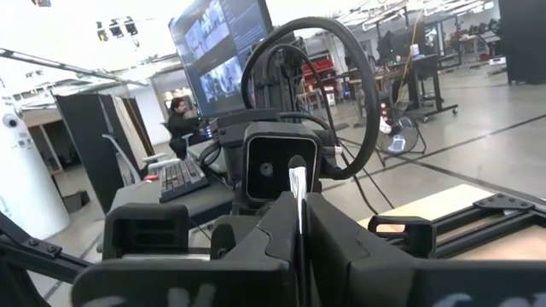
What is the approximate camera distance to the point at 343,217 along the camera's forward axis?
82mm

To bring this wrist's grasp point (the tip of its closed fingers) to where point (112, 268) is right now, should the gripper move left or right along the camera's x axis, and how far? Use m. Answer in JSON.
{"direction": "left", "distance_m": 0.031}

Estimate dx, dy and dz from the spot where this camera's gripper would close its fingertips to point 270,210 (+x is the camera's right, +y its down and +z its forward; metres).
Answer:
(-0.011, -0.001, -0.021)

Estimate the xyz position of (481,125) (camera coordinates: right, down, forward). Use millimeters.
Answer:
(2552, -354, 3363)

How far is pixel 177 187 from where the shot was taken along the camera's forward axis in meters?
0.837

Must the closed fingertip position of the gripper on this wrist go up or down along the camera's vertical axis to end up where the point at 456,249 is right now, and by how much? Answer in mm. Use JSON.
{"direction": "down", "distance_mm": 128}

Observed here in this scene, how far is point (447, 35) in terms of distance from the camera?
14.630ft

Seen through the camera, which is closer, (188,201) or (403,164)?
(188,201)

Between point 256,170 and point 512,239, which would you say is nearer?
point 256,170

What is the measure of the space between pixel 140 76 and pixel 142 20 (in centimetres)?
87.7

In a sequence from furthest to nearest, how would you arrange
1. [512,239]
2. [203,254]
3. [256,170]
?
[512,239] > [256,170] > [203,254]

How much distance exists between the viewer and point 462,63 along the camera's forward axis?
4502mm

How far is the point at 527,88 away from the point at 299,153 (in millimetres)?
5882

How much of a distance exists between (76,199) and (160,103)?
197.6 cm

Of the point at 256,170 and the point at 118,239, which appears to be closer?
the point at 118,239

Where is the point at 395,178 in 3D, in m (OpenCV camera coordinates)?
(1.188, 0.234, 2.693)

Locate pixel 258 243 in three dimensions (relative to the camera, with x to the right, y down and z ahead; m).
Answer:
(-0.003, 0.021, 0.065)

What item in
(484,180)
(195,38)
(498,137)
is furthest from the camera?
(498,137)

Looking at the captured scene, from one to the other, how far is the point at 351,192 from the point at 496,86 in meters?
4.017

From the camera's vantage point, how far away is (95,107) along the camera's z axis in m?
3.403

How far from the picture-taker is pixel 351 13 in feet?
14.708

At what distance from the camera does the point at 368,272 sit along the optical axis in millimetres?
51

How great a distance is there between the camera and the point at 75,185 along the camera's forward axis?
4456mm

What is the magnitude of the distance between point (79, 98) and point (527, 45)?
20.900 ft

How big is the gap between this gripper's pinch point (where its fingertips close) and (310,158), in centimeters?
7.0

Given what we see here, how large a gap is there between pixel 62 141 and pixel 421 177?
5.178 m

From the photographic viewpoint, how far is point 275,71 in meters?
0.341
